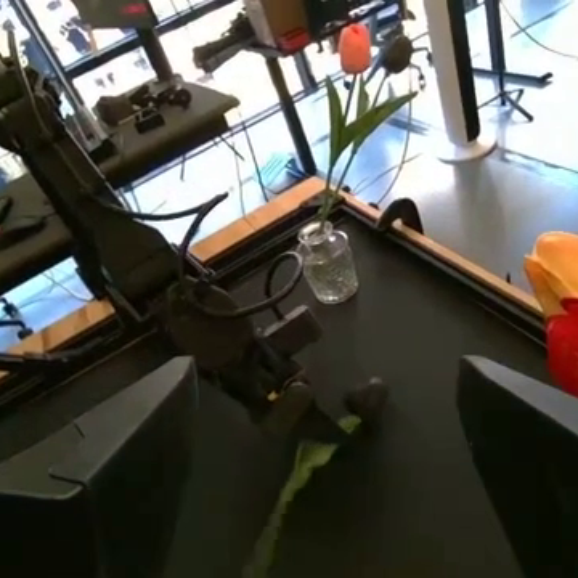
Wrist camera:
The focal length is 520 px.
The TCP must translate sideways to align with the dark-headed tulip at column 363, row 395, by 63 mm to the right.
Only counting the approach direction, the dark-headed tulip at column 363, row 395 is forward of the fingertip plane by 355 mm.
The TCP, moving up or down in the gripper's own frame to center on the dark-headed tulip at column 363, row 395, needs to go 228 mm down.
